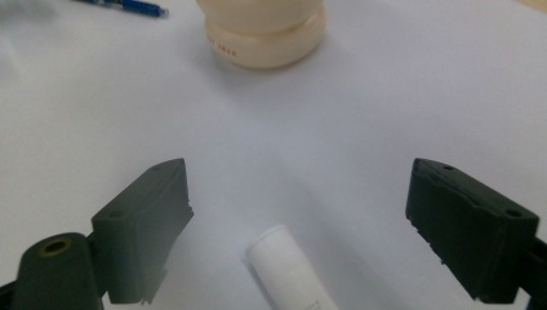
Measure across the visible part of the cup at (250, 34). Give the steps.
Real size ≈ 9.2 cm
Edges: (207, 34), (323, 34)
Apparent size = 323 - 207 = 116 px
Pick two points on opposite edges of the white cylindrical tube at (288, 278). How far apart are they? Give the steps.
Real size ≈ 2.8 cm
Edges: (265, 293), (311, 264)
Apparent size = √((311 - 265)² + (293 - 264)²) = 54 px
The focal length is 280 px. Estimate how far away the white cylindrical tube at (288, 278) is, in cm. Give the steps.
Distance = focal length × real size / apparent size = 280 × 2.8 / 54 = 14.5 cm
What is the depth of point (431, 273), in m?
0.140
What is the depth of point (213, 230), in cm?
16.1
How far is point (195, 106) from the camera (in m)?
0.214
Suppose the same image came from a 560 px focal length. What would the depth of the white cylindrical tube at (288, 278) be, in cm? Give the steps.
Distance = focal length × real size / apparent size = 560 × 2.8 / 54 = 29.0 cm
